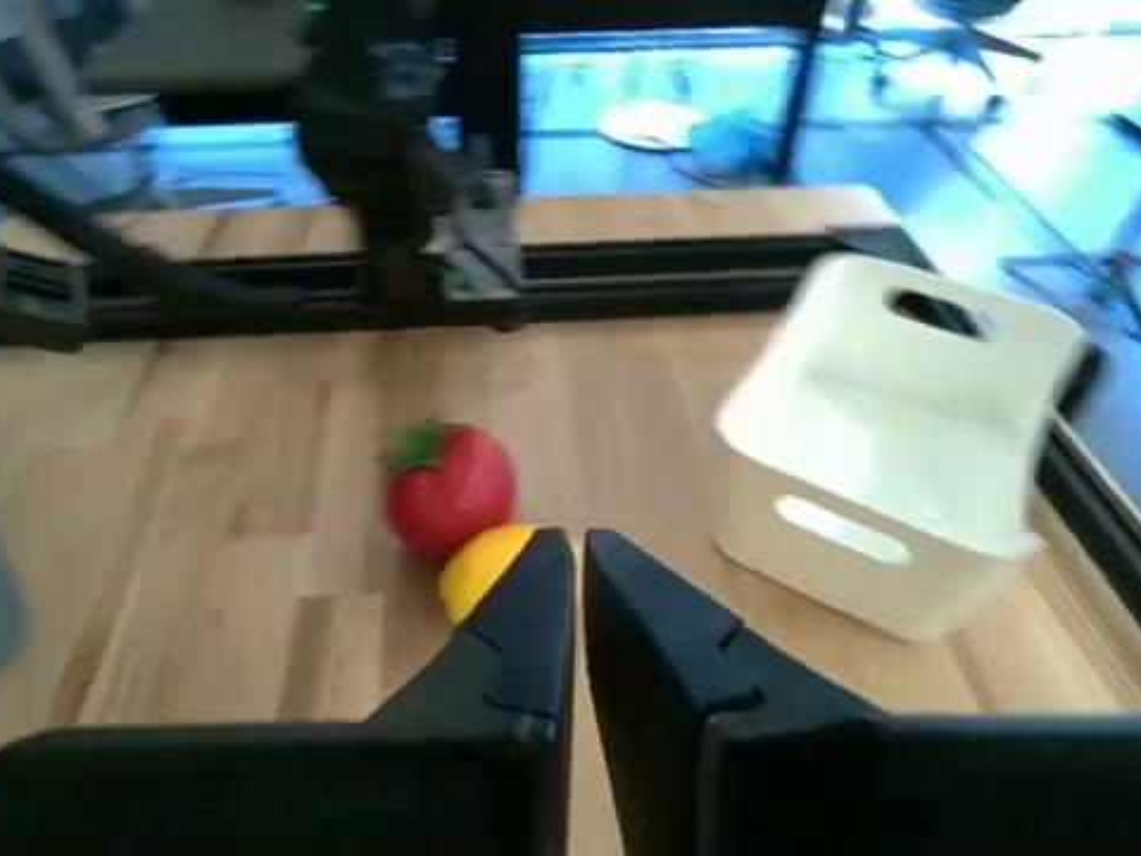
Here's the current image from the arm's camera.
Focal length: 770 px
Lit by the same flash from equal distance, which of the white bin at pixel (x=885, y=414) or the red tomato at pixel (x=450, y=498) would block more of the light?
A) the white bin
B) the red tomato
A)
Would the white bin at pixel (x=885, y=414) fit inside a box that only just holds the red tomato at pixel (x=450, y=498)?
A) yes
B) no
B)
